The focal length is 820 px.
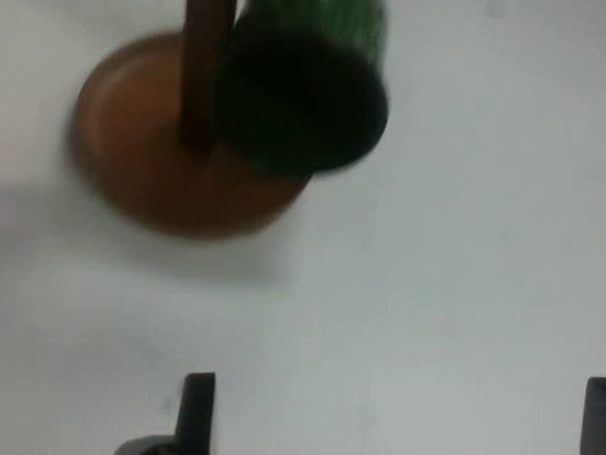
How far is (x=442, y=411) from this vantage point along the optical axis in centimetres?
44.5

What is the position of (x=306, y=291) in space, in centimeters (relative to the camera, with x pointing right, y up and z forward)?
(0.2, -3.7, 47.0)

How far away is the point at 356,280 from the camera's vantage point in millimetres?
479

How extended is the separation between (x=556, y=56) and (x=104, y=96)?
317 millimetres

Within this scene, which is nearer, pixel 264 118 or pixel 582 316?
pixel 264 118

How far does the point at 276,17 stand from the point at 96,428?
0.219 m

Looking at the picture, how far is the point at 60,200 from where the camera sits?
1.556ft

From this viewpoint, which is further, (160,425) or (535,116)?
(535,116)

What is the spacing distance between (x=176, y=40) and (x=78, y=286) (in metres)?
0.175

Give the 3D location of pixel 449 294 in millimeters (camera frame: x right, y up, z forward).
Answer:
(85, -39, 484)

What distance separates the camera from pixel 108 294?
0.448 metres

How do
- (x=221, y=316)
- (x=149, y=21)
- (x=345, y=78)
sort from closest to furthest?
(x=345, y=78)
(x=221, y=316)
(x=149, y=21)

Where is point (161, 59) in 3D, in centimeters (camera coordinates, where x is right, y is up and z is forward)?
(-8.8, 10.5, 51.6)

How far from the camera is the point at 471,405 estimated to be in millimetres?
450

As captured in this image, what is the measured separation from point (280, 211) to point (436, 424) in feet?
0.485

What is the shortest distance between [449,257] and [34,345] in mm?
243

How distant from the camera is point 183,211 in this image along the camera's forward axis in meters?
0.466

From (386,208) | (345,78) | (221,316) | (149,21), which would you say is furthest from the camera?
(149,21)

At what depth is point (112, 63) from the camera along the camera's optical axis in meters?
0.505

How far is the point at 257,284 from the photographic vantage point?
1.530ft

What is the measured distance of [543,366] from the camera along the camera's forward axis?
18.50 inches

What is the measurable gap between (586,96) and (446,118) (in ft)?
0.341
